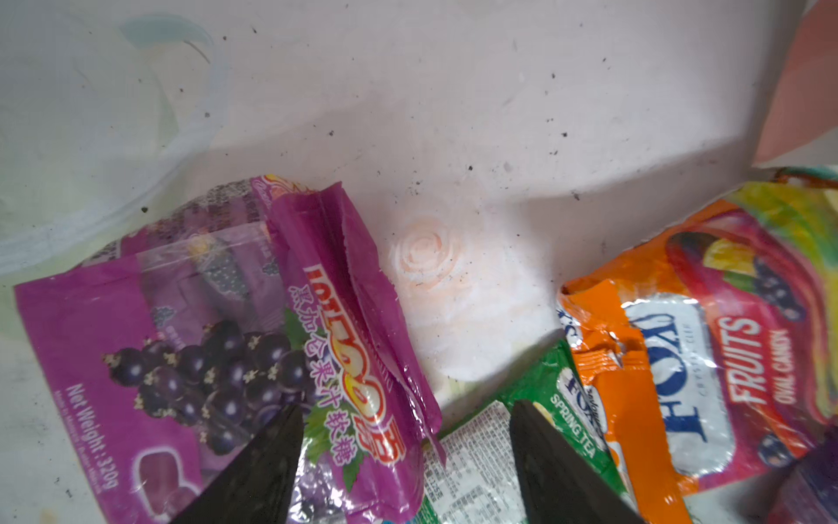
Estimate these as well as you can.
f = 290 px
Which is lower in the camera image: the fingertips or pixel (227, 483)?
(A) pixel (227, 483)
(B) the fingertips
A

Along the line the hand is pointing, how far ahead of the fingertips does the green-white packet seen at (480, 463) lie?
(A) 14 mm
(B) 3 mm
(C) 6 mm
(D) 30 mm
D

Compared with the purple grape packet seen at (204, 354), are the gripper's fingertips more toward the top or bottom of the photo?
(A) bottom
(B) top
A

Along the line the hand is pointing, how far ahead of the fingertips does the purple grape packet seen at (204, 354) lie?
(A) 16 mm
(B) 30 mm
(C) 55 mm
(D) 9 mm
B

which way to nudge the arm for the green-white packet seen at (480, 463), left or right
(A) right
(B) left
A

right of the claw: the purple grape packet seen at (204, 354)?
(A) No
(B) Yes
A

